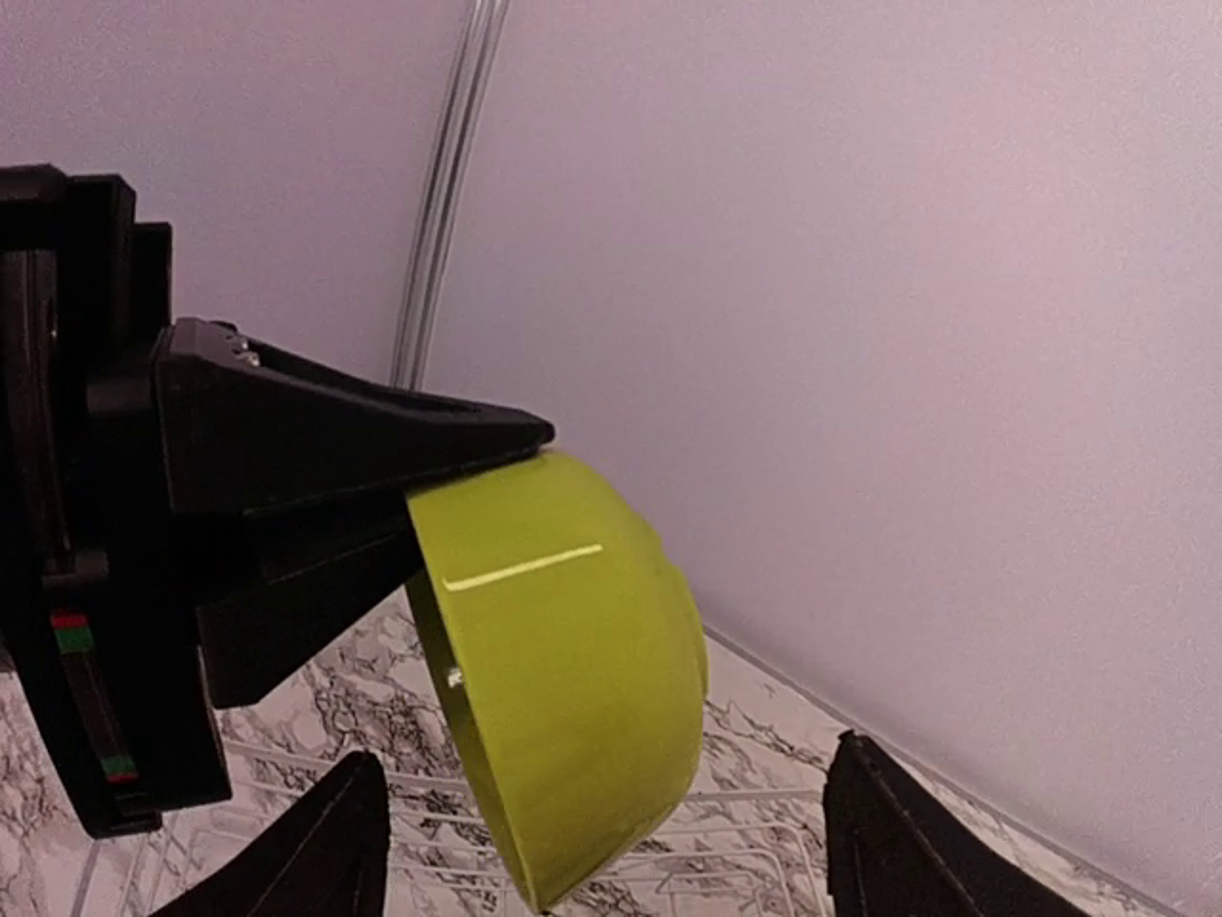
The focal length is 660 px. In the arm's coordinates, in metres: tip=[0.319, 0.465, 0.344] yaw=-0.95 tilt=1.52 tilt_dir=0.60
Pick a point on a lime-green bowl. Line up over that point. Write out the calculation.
Lime-green bowl: at (558, 619)
Where the gripper would land: (599, 792)
Error right in the picture: about -0.012 m
Error up in the picture: about 0.016 m
Picture right, in the arm's axes = (cos(yaw), sin(yaw)) = (cos(-0.95), sin(-0.95)) = (0.582, -0.813)
Picture up, in the arm's axes = (-sin(yaw), cos(yaw)) = (0.813, 0.582)
Move = error right * picture right + error up * picture up = -0.012 * (0.582, -0.813) + 0.016 * (0.813, 0.582) = (0.006, 0.019) m
Goal = tip + move = (0.319, 0.465) + (0.006, 0.019) = (0.325, 0.484) m
Length of the move = sqrt(0.006^2 + 0.019^2) = 0.01992 m
Lined up to begin with (within 0.02 m)? 0.01992 < 0.02, so yes
